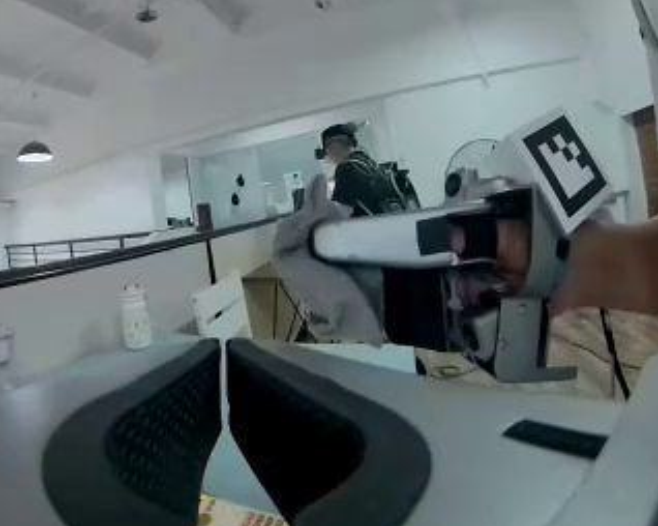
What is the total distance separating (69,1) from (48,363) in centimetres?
376.2

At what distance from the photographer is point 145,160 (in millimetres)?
3870

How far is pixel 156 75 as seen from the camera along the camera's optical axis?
11.541 feet

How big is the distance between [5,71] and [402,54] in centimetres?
511.6

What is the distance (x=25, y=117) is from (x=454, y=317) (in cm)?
606.9

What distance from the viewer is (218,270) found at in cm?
145.2

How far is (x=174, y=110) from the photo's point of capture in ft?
11.908

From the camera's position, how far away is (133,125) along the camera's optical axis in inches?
146.71

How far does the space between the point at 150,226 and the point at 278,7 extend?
11.817 ft

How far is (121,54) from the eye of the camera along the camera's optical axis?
3.003 m

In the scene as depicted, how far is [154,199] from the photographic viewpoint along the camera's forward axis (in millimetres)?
4093

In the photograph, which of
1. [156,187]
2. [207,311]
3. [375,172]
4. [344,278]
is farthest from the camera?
[156,187]

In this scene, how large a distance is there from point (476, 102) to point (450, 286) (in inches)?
145.85

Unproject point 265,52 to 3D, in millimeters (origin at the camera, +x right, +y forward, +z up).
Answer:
(-647, 3311, 2617)

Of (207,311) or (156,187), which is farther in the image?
(156,187)

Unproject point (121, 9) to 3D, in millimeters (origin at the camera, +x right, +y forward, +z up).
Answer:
(-2179, 2211, 2854)

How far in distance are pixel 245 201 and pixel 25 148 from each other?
3.712 meters

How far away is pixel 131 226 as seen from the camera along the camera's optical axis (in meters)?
4.077

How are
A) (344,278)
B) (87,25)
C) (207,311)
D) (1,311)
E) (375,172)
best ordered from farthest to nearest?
(87,25), (375,172), (207,311), (1,311), (344,278)

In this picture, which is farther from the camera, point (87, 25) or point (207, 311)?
point (87, 25)

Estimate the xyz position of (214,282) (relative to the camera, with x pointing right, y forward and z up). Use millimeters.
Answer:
(-528, 1424, -107)

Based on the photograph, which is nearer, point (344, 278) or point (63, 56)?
point (344, 278)

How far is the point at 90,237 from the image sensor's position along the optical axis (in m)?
4.149
